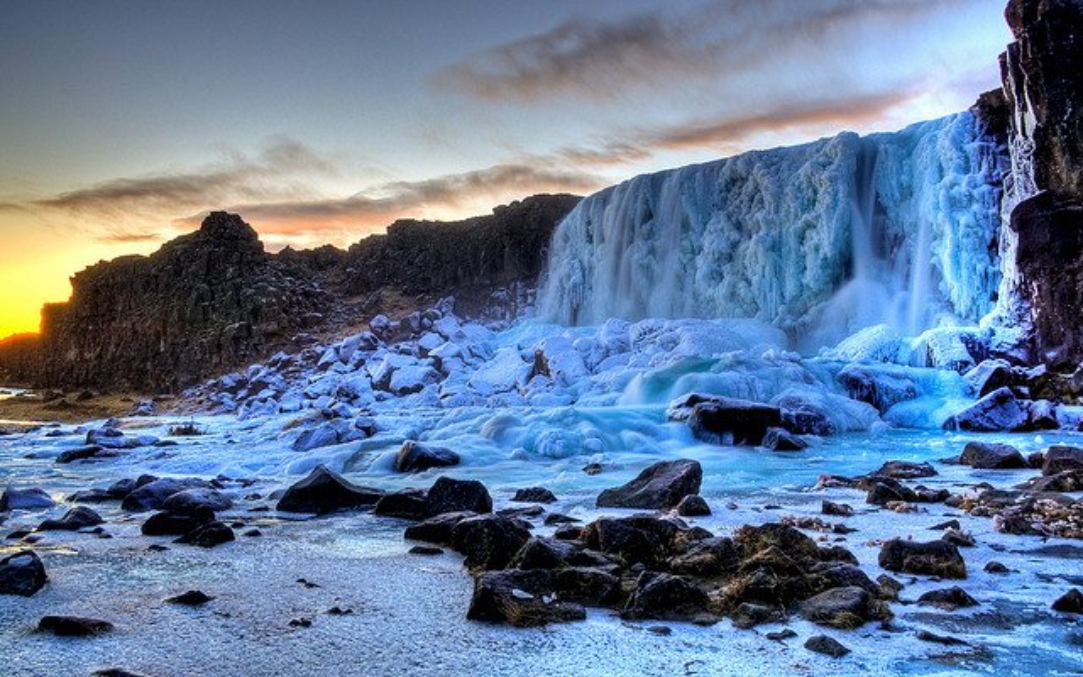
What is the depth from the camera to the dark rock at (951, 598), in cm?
350.0
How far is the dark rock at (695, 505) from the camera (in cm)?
617.2
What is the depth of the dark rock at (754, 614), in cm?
335.2
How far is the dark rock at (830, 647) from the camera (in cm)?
294.3
